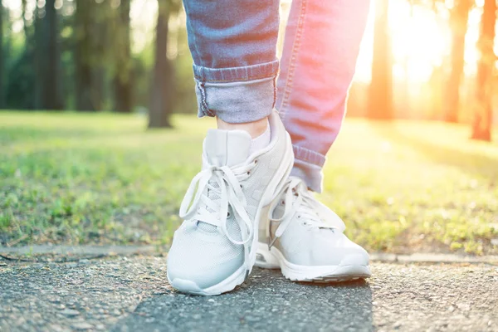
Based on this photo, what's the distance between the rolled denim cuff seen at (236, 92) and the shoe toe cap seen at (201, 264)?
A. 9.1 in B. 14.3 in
A. 9.1 in
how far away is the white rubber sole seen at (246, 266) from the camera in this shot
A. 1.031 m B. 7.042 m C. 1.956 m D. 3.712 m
A. 1.031 m
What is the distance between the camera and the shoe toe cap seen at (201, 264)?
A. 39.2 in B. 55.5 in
A. 39.2 in
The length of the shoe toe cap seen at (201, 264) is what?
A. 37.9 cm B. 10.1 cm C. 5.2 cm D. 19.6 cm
B. 10.1 cm
